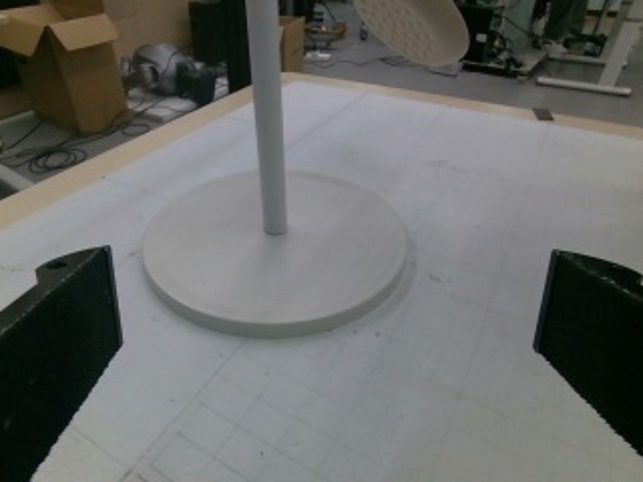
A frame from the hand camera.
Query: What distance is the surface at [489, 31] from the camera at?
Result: approx. 2.99 metres
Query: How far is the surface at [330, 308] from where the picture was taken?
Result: approx. 0.29 metres
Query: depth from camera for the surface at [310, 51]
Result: approx. 3.58 metres
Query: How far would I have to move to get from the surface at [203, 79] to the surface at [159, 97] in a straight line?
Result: approx. 0.30 metres
